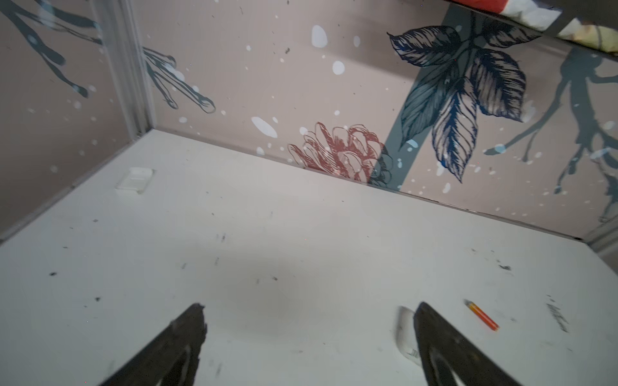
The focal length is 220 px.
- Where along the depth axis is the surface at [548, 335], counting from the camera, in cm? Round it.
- 35 cm or so.
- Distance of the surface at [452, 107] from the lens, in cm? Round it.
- Roughly 45 cm.
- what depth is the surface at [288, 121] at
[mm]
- 489 mm or so.
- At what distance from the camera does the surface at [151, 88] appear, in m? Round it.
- Roughly 0.46 m.
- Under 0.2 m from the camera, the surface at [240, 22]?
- no
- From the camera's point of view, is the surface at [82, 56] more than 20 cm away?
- yes
